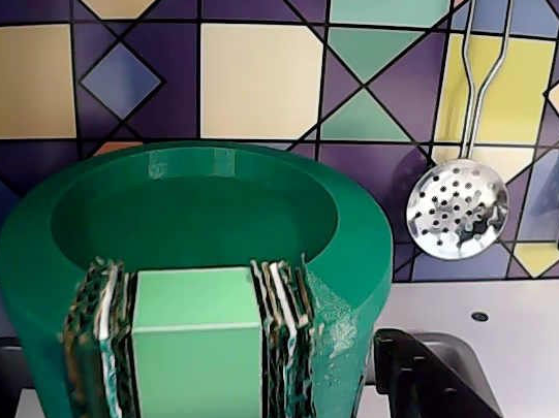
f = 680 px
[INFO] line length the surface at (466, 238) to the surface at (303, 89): 11 centimeters
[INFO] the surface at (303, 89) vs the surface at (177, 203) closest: The surface at (177, 203)
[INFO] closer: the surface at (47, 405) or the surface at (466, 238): The surface at (47, 405)
